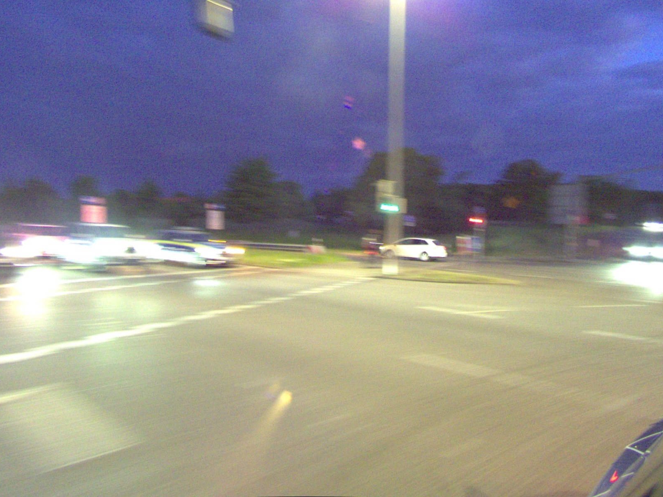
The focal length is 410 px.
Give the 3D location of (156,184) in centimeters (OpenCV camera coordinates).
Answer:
(-2650, -931, 6083)

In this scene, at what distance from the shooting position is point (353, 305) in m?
8.74

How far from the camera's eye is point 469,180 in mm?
51955

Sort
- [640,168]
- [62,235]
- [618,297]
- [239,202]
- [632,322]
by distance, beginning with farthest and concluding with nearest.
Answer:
[239,202]
[640,168]
[62,235]
[618,297]
[632,322]

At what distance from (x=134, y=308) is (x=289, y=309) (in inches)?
112

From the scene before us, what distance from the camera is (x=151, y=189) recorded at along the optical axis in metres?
59.1

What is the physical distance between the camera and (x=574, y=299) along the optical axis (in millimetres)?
10681

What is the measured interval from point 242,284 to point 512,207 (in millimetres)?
59822

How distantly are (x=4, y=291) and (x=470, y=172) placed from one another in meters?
49.5

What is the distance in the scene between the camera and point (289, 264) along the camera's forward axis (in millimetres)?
17806

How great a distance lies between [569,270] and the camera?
20668 mm

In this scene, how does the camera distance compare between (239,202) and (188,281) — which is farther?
(239,202)

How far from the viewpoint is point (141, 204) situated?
6030 centimetres

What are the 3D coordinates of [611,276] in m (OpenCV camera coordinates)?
(11.60, 1.14, 17.78)

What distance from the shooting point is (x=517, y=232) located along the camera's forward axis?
152 ft

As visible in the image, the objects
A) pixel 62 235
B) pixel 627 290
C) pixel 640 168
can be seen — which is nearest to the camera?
pixel 627 290

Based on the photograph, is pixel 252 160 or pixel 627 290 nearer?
pixel 627 290

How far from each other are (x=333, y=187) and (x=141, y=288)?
4191 centimetres

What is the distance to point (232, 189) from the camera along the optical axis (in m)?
45.4

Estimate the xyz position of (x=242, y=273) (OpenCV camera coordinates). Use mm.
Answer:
(-3137, 859, 14332)

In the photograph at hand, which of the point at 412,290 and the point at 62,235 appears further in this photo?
the point at 62,235

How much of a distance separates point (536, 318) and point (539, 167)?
200 ft

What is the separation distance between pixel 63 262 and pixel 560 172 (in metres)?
63.8
